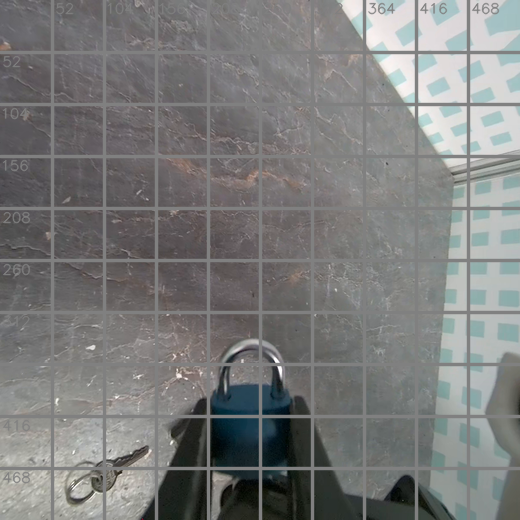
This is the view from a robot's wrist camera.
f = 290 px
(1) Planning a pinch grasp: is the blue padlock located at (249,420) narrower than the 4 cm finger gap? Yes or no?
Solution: Yes.
